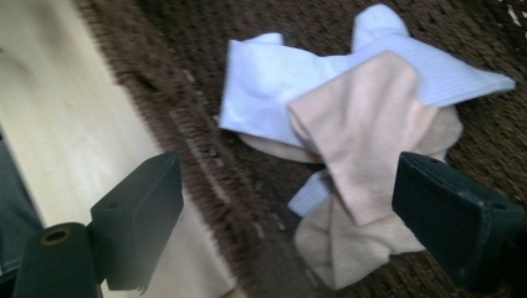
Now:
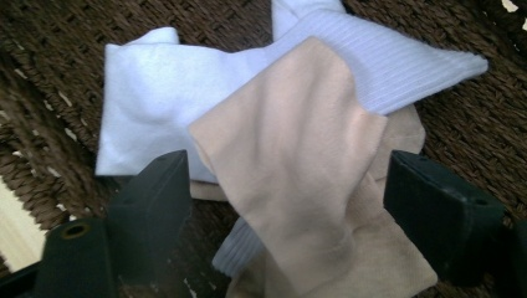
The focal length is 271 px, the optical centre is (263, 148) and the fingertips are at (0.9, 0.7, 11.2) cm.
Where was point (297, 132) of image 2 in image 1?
[374, 111]
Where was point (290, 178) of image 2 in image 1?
[364, 141]
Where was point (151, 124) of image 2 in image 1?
[260, 98]
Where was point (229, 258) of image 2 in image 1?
[302, 203]
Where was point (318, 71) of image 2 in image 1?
[393, 73]
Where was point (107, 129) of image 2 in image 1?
[229, 98]
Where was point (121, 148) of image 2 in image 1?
[238, 112]
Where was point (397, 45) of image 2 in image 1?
[448, 63]
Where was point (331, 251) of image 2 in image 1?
[387, 195]
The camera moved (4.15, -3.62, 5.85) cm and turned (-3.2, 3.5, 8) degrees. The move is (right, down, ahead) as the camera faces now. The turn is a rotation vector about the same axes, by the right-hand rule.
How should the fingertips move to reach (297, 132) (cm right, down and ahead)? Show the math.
In image 1: (374, 111)
Lens distortion: small
Corrected for the turn = (374, 111) rotated by (3.2, -3.5, -8) degrees = (349, 83)
Disparity in x = 349 - 297 = 52 px
Pixels from centre = 349 - 263 = 86 px
Depth = (focal length × move right - pixels from centre × move ahead) / disparity = (271 × 4.15 - 86 × 5.85) / 52 = (1124.65 - 503.1) / 52 = 621.55 / 52 = 12.0 cm
Right of the camera = (x - centre x) × depth / focal length = (297 - 263) × 12.0 / 271 = 1.5 cm
Down from the camera = (y - centre y) × depth / focal length = (132 - 148) × 12.0 / 271 = -0.7 cm
From the fingertips = (right, down, depth) - fingertips = (1.5, -0.7, 12.0) - (0.9, 0.7, 11.2) = (0.6, -1.4, 0.8) cm
Between the fingers? maybe
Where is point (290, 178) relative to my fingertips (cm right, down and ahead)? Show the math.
In image 1: (364, 141)
Lens distortion: small
Corrected for the turn = (364, 141) rotated by (3.2, -3.5, -8) degrees = (343, 114)
Disparity in y = 114 - 178 = -64 px
Pixels from centre = 114 - 148 = -34 px
Depth = (focal length × move down - pixels from centre × move ahead) / disparity = (271 × (-3.62) - (-34) × 5.85) / (-64) = (-981.02 - (-198.9)) / (-64) = -782.12 / (-64) = 12.2 cm
Right of the camera = (x - centre x) × depth / focal length = (290 - 263) × 12.2 / 271 = 1.2 cm
Down from the camera = (y - centre y) × depth / focal length = (178 - 148) × 12.2 / 271 = 1.4 cm
From the fingertips = (right, down, depth) - fingertips = (1.2, 1.4, 12.2) - (0.9, 0.7, 11.2) = (0.3, 0.7, 1.0) cm
Between the fingers? maybe
